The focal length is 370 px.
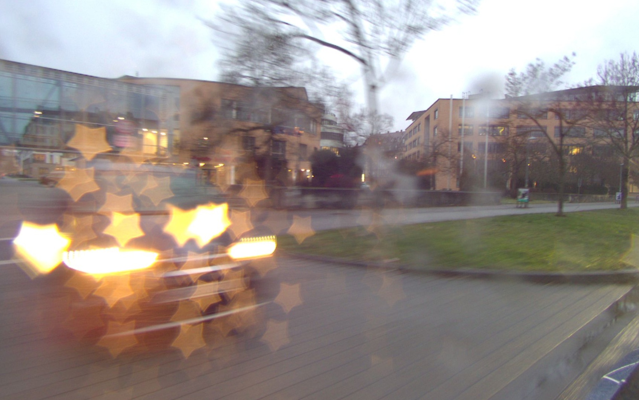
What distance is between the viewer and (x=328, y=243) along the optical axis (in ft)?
24.3

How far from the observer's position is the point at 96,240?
2.97 m

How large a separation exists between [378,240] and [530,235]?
5.58m

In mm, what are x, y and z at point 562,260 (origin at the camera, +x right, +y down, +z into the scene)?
(4509, 1069, 7039)

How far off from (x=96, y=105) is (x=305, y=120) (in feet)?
31.3

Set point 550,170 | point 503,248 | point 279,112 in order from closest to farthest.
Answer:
point 503,248
point 279,112
point 550,170

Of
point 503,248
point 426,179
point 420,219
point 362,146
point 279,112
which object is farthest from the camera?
point 426,179

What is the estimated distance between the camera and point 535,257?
6.95m

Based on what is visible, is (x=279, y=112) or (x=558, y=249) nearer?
(x=558, y=249)

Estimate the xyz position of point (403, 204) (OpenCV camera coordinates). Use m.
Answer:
(4.42, 0.22, 19.66)

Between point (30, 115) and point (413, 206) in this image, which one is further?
point (30, 115)

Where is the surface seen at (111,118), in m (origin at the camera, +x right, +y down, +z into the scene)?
(-8.08, -3.04, 14.35)

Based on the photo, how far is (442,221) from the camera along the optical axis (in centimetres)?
1222

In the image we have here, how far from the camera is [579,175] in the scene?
56372 millimetres

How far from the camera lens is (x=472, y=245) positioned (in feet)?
25.9

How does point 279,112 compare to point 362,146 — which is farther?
point 362,146

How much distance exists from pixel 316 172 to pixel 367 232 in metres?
18.2

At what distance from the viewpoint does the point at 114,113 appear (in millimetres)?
14398

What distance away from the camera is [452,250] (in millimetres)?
7267

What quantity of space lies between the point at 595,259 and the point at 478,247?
214 cm

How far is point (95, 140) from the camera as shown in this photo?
14.2m

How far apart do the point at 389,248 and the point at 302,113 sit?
14849 millimetres

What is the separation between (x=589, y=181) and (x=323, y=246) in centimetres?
6356
